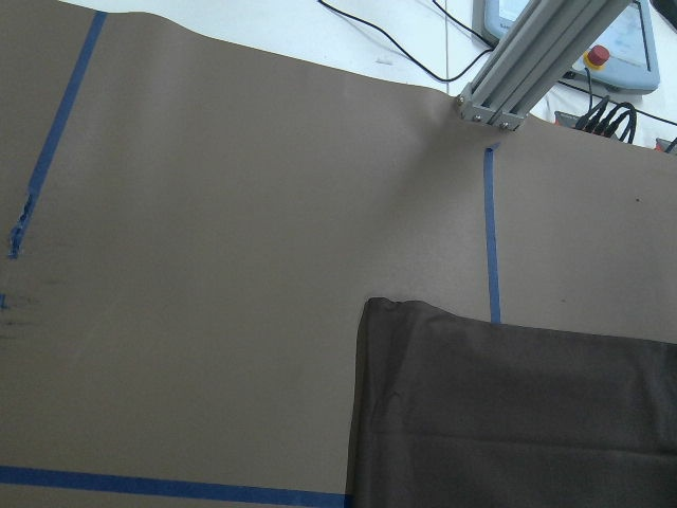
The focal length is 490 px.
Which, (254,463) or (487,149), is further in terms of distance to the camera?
(487,149)

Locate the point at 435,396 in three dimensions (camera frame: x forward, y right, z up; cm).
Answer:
(40.2, 7.9, -11.4)

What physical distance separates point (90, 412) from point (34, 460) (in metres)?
0.043

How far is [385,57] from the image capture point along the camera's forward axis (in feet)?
2.229

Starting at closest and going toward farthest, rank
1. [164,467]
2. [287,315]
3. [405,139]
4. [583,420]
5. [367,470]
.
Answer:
[164,467] → [367,470] → [287,315] → [583,420] → [405,139]

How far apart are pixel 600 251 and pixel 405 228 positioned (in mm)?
213

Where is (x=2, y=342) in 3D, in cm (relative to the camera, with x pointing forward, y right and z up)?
(34.1, -23.4, -6.0)

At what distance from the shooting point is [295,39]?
0.650m

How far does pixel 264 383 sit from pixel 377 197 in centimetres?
19.9

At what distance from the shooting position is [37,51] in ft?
1.421

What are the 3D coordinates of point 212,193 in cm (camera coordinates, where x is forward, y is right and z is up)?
(42.3, -10.9, 5.5)

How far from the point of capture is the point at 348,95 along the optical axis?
501mm

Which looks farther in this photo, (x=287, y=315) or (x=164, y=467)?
(x=287, y=315)

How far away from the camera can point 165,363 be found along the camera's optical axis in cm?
36.3

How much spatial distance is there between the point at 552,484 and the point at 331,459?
0.185 m

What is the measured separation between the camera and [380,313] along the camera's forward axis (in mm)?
418

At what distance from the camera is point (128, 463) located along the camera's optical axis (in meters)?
0.333

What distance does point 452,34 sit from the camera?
0.732m

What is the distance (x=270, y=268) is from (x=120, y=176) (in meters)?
0.146

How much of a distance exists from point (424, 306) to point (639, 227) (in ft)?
0.920

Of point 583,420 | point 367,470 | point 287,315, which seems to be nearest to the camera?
point 367,470

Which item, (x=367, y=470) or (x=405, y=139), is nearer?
(x=367, y=470)

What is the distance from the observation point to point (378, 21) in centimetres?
70.3
